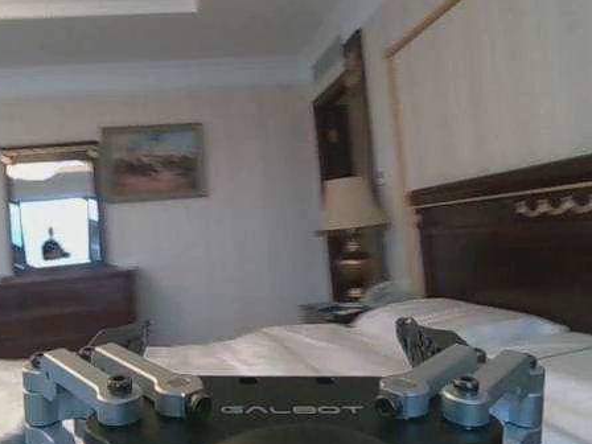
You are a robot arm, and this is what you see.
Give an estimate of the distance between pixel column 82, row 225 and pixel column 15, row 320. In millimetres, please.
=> Close to 878 millimetres.
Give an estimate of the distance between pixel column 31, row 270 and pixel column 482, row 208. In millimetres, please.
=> Close to 3222 millimetres.
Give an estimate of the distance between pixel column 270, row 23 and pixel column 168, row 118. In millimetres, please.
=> Close to 1127 millimetres.
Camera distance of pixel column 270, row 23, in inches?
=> Looks like 141.1 inches.
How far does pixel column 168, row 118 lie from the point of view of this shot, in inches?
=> About 160.6 inches.
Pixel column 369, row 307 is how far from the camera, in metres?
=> Looks like 2.710 metres.
